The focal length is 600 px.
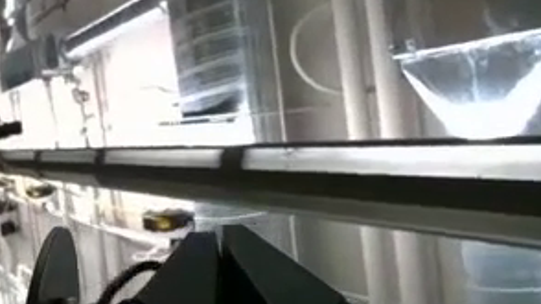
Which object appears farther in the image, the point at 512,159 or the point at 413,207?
the point at 413,207

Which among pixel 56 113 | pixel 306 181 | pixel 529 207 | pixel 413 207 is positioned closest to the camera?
pixel 529 207

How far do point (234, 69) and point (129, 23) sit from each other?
1328 millimetres

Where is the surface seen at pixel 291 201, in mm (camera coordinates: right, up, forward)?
(53, -145, 1781)

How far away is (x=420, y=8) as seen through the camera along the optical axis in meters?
1.67

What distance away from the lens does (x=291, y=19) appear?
2.70m

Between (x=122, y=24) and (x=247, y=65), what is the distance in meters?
1.45

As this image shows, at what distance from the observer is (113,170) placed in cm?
285.8

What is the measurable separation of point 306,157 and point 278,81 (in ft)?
3.58

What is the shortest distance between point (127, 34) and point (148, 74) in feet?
1.11

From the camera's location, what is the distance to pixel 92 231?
4.90m

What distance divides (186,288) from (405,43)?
1.73 m

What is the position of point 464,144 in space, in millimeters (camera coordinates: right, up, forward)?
(405, 16, 1379)

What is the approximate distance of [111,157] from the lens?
2.90 metres

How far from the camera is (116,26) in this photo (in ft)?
12.49

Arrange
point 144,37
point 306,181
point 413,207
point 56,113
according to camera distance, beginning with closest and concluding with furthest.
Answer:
point 413,207
point 306,181
point 144,37
point 56,113

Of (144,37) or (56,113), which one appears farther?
(56,113)

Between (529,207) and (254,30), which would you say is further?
(254,30)

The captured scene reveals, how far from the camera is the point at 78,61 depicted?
4.51 metres

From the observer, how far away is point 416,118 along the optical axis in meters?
2.33

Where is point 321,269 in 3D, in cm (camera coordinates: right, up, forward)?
(22.3, -55.5, 290.4)

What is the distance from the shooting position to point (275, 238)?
9.195ft
